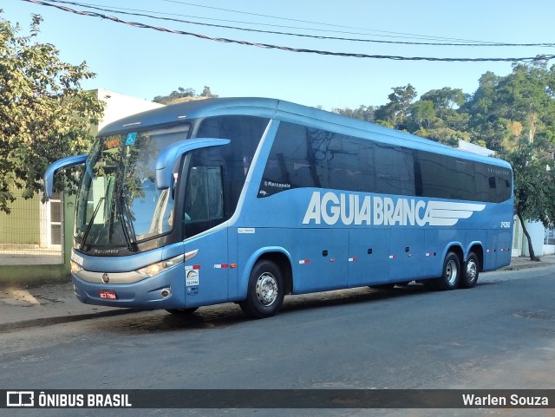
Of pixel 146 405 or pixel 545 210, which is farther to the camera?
pixel 545 210

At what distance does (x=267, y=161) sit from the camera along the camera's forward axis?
1038cm

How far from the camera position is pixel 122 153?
9.55 m

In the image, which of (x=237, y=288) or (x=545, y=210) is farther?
(x=545, y=210)

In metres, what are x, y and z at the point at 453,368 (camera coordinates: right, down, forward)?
(2.08, 1.89, 6.80)

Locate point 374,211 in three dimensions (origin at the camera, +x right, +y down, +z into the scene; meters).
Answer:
(2.20, 0.06, 13.06)

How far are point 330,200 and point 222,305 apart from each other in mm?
3326

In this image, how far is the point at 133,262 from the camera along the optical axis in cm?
879

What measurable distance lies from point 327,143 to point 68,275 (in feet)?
25.1

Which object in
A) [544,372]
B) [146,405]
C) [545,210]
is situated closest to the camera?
[146,405]

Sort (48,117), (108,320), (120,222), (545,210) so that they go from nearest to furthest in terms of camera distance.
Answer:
(120,222) → (108,320) → (48,117) → (545,210)

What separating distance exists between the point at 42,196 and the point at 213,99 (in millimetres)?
6553

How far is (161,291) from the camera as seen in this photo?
8789 mm

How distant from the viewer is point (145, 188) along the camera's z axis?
9.09m

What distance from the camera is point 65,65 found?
1359 cm

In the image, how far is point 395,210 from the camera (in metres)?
13.8

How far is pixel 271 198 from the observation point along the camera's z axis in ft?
34.5

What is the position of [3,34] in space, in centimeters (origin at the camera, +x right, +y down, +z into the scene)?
(-583, -372, 1224)

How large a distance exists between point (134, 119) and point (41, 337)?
394cm

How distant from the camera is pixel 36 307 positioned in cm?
1162

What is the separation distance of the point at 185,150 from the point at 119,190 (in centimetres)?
137

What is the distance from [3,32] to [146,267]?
703 cm

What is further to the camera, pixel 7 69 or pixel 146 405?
pixel 7 69
